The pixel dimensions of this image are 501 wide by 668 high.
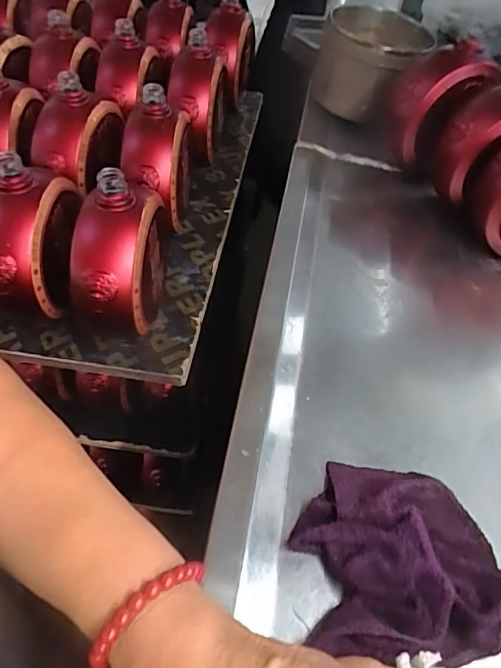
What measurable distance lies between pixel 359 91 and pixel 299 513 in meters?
0.572

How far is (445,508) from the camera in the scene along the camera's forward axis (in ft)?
1.077

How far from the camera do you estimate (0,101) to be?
0.525 metres

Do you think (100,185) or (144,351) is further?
(144,351)

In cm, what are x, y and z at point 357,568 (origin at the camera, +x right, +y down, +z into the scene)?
(6.3, 13.8, 29.1)

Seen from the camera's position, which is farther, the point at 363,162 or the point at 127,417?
the point at 127,417

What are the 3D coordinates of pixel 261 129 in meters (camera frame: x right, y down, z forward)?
(0.022, -0.402, 0.970)

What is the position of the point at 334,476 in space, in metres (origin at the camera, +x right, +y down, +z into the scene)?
(0.058, 0.098, 0.341)

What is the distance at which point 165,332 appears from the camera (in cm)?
49.9

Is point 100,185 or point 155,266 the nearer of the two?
point 100,185

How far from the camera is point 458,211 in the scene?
0.529 meters

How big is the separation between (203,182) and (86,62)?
21.4 cm

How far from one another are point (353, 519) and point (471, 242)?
1.154ft

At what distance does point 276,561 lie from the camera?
0.304 meters

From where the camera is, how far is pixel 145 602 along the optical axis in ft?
0.684

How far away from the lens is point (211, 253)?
0.576 metres

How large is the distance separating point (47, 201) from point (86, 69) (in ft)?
1.099

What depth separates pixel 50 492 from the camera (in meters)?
0.247

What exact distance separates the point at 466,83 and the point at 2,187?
1.591 ft

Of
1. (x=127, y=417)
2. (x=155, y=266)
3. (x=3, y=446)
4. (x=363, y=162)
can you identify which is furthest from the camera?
(x=127, y=417)

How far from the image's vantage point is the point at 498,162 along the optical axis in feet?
1.585

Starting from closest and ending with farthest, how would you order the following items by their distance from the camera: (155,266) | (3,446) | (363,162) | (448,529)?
(3,446) → (448,529) → (155,266) → (363,162)
